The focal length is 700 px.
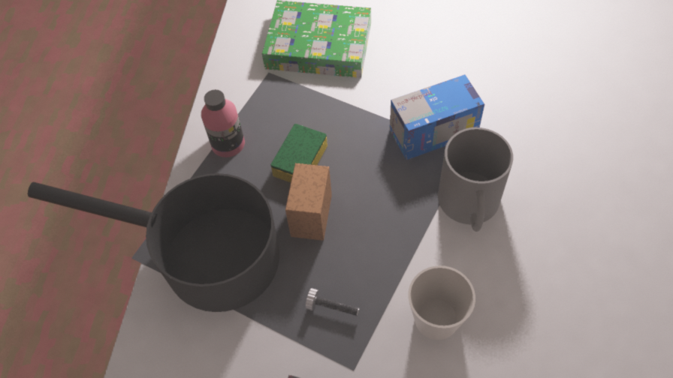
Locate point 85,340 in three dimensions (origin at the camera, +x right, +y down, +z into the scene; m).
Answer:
(-0.603, 0.363, 1.675)

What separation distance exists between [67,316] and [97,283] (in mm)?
106

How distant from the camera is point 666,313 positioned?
0.937 m

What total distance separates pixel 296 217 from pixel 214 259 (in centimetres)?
13.9

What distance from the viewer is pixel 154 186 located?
1895mm

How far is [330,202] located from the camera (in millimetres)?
1041

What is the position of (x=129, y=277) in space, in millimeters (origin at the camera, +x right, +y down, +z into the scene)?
(-521, 224, 1755)

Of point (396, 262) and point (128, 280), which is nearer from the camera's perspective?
point (396, 262)

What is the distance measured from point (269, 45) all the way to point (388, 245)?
0.406 metres

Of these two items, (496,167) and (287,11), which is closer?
(496,167)

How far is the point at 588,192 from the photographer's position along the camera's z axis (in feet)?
3.410

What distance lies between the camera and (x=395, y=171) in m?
1.072

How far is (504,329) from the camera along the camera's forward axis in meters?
0.935

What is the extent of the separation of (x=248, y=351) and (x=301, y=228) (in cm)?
18.4

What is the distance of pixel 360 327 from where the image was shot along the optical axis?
3.099 ft

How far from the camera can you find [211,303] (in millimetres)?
935

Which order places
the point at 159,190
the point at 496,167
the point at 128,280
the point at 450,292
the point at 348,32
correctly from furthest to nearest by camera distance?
the point at 159,190 > the point at 128,280 > the point at 348,32 > the point at 496,167 > the point at 450,292

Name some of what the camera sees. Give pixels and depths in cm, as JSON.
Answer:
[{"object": "cup", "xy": [440, 301], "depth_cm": 95.6}, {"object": "box", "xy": [434, 115], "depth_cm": 102.8}, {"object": "sponge", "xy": [298, 151], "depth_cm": 106.0}]
